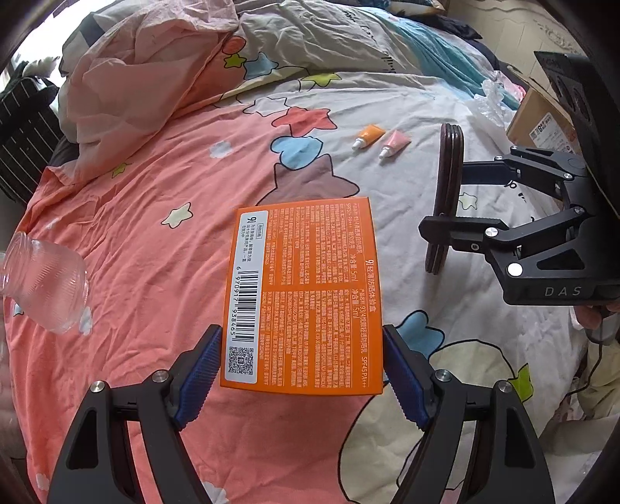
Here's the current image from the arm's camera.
lens-to-pixel 165,93 distance (inches): 9.5
lens-to-pixel 206,446 distance (inches): 5.2
lens-to-pixel 122,180 distance (inches): 9.1
lens-to-pixel 119,225 distance (inches): 8.2
lens-to-pixel 357,192 distance (inches): 8.7
lens-to-pixel 398,92 distance (inches): 12.5
